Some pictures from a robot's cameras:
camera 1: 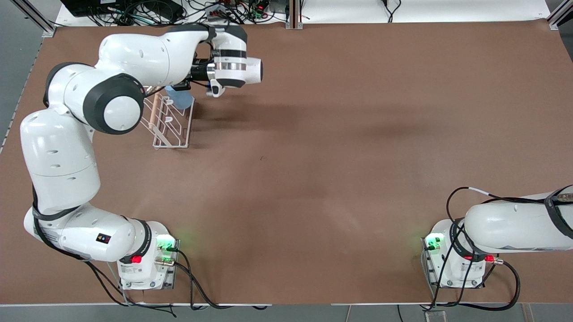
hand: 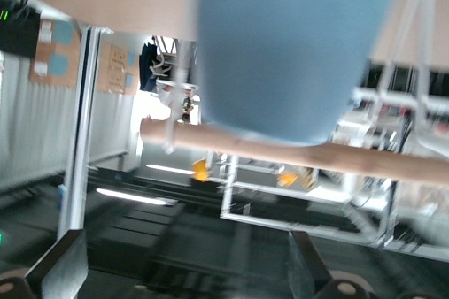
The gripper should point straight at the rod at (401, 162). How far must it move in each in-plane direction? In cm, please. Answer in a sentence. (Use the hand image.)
Correction is 10.2 centimetres to the right and 4.3 centimetres up.

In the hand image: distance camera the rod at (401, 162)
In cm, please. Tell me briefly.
Roughly 16.3 centimetres.

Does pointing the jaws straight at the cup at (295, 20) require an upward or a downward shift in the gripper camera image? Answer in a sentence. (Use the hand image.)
Move up in the image.

